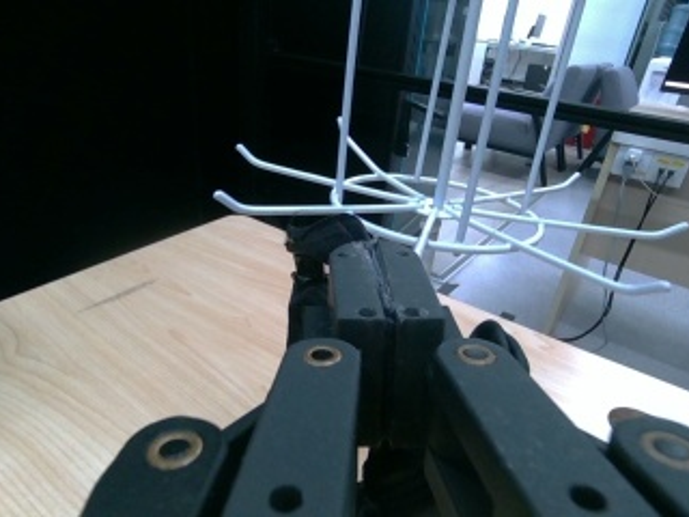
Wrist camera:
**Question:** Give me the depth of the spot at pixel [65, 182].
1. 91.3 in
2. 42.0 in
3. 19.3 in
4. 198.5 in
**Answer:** 2

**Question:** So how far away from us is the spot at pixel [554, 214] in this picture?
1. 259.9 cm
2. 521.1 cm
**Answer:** 1

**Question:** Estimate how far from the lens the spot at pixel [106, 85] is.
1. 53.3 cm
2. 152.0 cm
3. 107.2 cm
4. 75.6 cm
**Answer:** 3

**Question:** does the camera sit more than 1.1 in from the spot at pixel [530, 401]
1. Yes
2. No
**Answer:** 1

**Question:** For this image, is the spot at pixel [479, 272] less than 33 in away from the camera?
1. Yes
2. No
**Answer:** 2

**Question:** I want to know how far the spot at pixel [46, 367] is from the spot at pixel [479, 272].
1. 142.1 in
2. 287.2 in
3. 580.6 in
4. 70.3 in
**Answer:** 4

